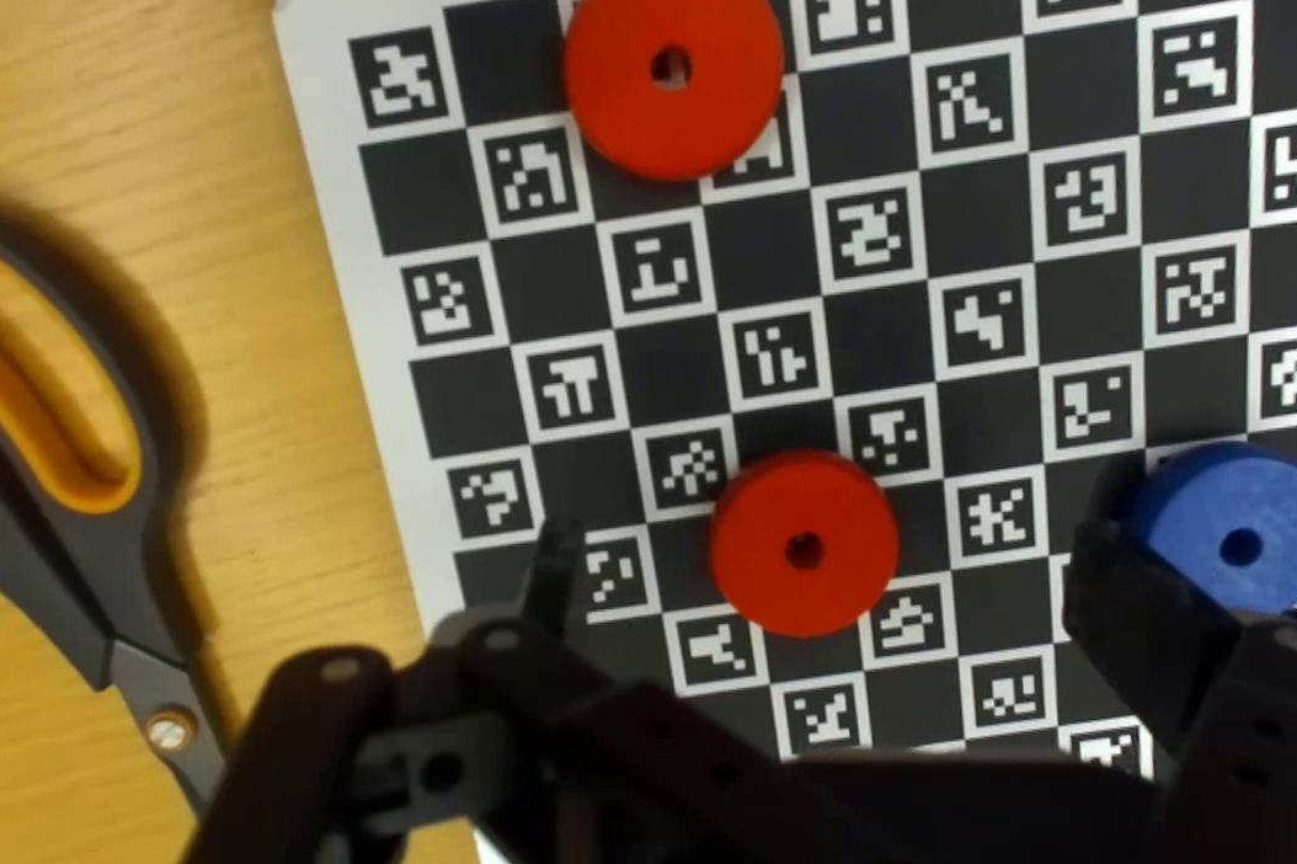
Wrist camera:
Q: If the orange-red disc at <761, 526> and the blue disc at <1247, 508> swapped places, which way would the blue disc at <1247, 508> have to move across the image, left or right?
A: Left.
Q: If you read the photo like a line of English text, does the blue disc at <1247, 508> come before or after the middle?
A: After.
